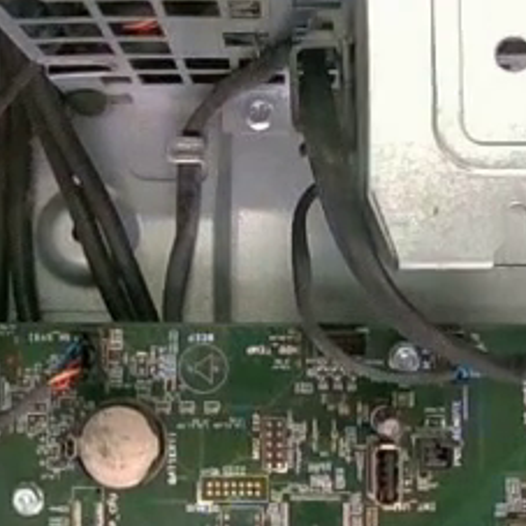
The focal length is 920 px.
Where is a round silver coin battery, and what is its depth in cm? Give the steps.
Position in the image: (119, 443)
Opposite edges: (75, 446), (165, 446)
Size in pixels = 165 - 75 = 90 px
Actual size ≈ 2.2 cm
Depth = focal length × actual size / size in pixels = 920 × 2.2 / 90 = 22.5 cm
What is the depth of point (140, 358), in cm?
23.2
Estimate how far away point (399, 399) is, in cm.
23.0
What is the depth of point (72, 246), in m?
0.249
